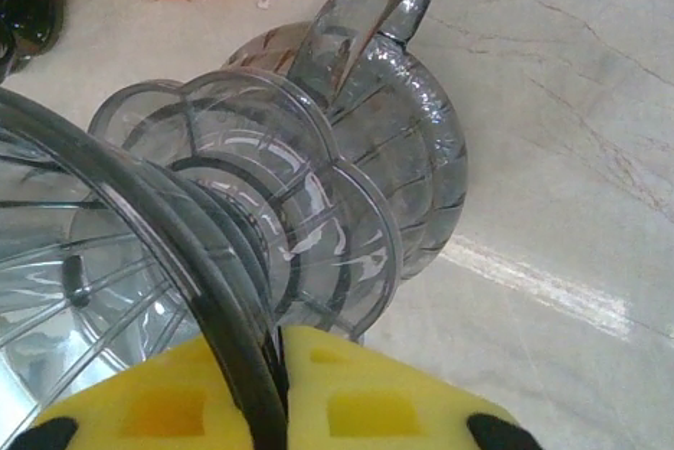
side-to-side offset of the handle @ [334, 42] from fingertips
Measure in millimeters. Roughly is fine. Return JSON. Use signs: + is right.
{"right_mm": 17}
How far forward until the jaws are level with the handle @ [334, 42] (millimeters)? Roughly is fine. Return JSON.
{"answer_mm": 72}
